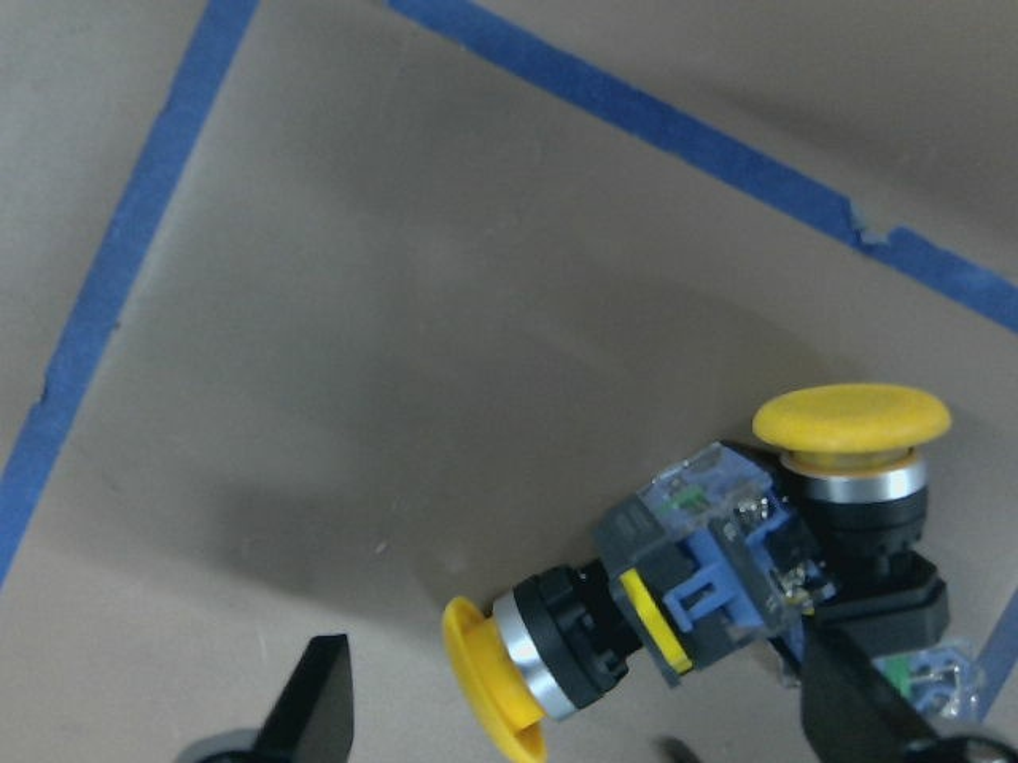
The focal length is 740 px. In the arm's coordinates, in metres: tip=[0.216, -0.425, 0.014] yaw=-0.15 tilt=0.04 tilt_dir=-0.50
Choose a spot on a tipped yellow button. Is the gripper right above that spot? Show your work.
Tipped yellow button: pixel (635, 611)
Spot straight below the gripper: (570, 648)
Offset right in the image: about 0.012 m
Offset up in the image: about 0.013 m
Image right, in the arm's axes = (cos(yaw), sin(yaw)) = (cos(-0.15), sin(-0.15)) = (0.989, -0.149)
Image up, in the arm's axes = (-sin(yaw), cos(yaw)) = (0.149, 0.989)
Move = offset right * image right + offset up * image up = 0.012 * (0.989, -0.149) + 0.013 * (0.149, 0.989) = (0.014, 0.011) m
Target = tip + move = (0.216, -0.425) + (0.014, 0.011) = (0.230, -0.414) m
Distance to move = sqrt(0.014^2 + 0.011^2) = 0.018 m
Lined up (within 0.02 m)? 0.018 < 0.02, so yes
